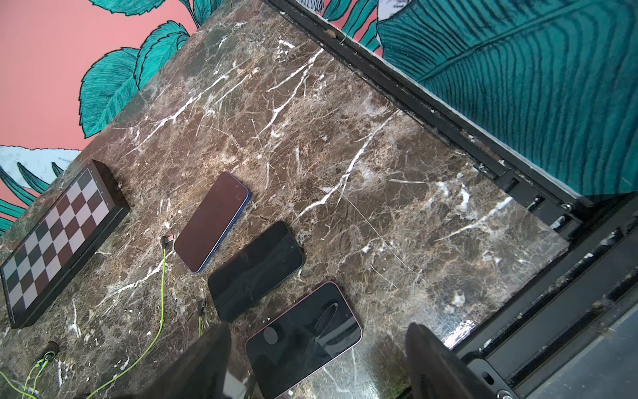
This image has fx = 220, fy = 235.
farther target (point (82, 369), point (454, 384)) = point (82, 369)
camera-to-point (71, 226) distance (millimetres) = 417
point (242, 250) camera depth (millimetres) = 326
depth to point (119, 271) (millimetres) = 397
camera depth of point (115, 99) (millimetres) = 527
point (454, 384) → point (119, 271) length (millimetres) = 516
